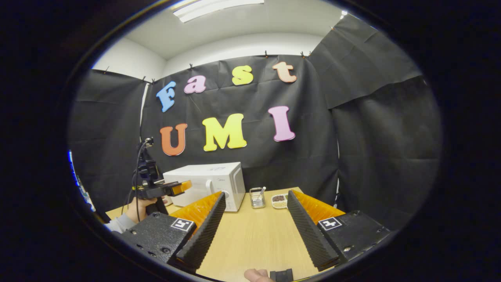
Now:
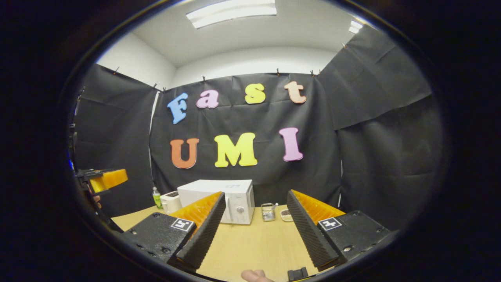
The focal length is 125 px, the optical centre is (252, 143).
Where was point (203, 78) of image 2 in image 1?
[190, 65]
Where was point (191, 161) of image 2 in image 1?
[181, 147]
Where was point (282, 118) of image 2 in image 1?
[272, 97]
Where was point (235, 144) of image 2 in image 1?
[223, 126]
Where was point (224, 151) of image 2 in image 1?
[212, 134]
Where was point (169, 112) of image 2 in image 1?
[158, 102]
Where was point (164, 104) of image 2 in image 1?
[154, 94]
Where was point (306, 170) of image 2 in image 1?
[300, 151]
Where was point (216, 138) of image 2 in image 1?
[204, 122]
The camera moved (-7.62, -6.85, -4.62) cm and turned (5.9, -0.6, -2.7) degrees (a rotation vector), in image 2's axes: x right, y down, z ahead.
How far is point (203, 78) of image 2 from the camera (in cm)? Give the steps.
Same point in image 1: (190, 65)
Lens distortion: too large to triangulate
Estimated depth ≈ 113.3 cm
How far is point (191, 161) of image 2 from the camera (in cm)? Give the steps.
Same point in image 1: (181, 147)
Lens distortion: too large to triangulate
Estimated depth ≈ 99.0 cm
